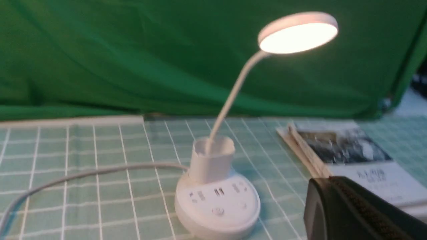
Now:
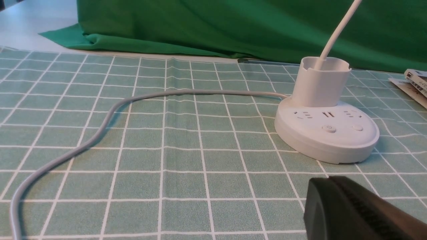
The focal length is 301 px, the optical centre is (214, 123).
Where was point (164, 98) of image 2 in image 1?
[65, 184]
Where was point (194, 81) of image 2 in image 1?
[98, 156]
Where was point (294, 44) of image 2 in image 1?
[196, 100]
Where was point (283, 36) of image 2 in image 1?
[185, 95]
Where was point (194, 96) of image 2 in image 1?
[97, 177]
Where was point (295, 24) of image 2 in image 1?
[195, 83]
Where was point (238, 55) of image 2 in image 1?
[143, 111]
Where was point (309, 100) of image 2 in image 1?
[203, 178]
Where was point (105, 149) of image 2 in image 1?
out of view
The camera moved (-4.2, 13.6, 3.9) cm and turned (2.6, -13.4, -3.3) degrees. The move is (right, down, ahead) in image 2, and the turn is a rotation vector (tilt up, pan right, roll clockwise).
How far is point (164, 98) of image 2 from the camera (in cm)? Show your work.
Match in image 1: (65, 184)
Lens distortion: small
With the camera's turn undone = (65, 184) rotated by (-2.6, 13.4, 3.3) degrees = (141, 187)
Shift in y = 187 − 98 = 89 px
Pixels from centre = 187 − 123 = 64 px
Depth = (focal length × move down − pixels from centre × move ahead) ÷ shift = (301 × 13.6 − 64 × 3.9) ÷ 89 = (4093.6 − 249.6) ÷ 89 = 3844 ÷ 89 = 43.2 cm
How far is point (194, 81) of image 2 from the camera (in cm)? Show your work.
Match in image 1: (98, 156)
Lens distortion: small
With the camera's turn undone = (98, 156) rotated by (-2.6, 13.4, 3.3) degrees = (171, 163)
Shift in y = 163 − 81 = 82 px
Pixels from centre = 163 − 123 = 40 px
Depth = (focal length × move down − pixels from centre × move ahead) ÷ shift = (301 × 13.6 − 40 × 3.9) ÷ 82 = (4093.6 − 156) ÷ 82 = 3937.6 ÷ 82 = 48.0 cm
